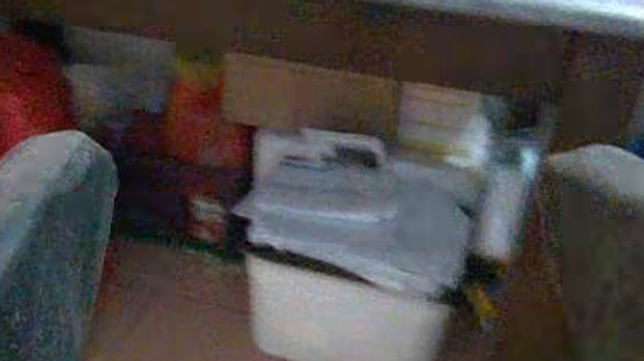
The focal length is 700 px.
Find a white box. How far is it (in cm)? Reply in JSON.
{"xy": [346, 327], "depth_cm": 103.3}
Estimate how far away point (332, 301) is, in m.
1.013
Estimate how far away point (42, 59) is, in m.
1.002
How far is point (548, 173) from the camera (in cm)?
10.2
